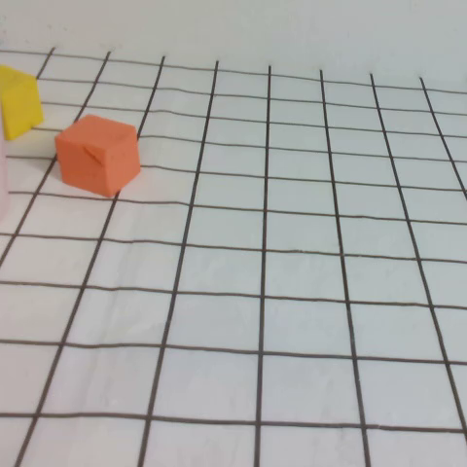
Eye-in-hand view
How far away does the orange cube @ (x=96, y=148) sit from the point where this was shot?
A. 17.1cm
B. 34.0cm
B
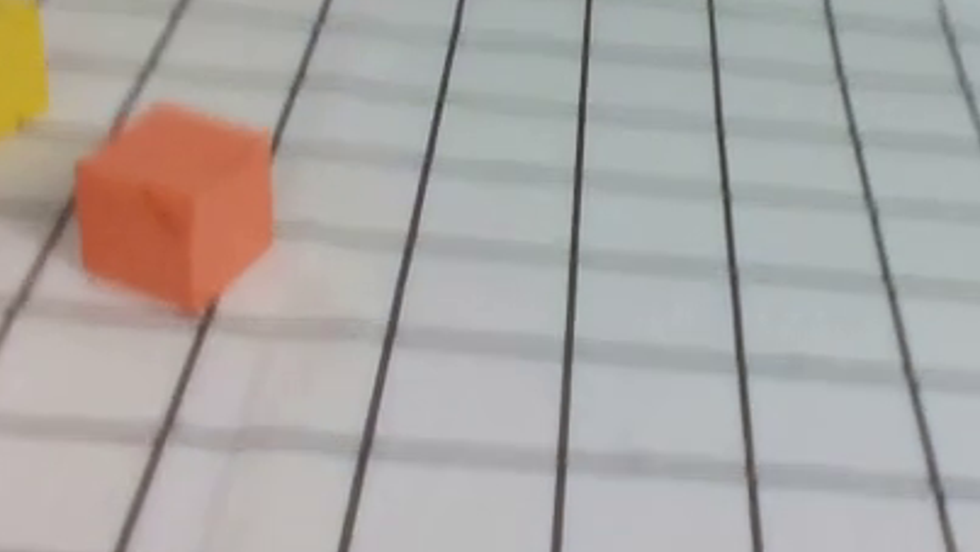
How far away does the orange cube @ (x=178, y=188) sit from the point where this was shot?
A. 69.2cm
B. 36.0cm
B
